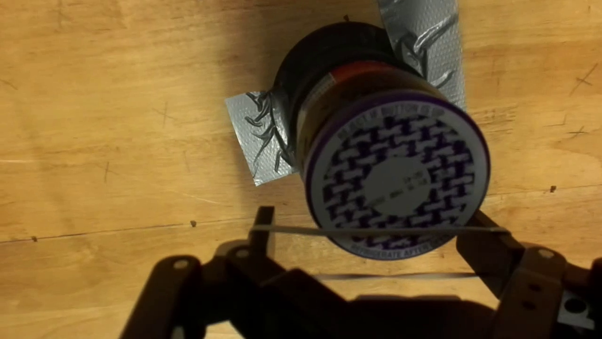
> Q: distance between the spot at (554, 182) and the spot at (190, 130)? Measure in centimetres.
27.9 cm
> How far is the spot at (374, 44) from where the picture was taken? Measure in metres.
0.213 m
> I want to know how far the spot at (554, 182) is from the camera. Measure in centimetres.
26.8 cm
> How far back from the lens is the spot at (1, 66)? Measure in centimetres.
22.6 cm
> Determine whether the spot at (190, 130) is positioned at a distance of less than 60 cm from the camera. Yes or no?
yes
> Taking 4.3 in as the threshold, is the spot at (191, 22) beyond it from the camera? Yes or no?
yes
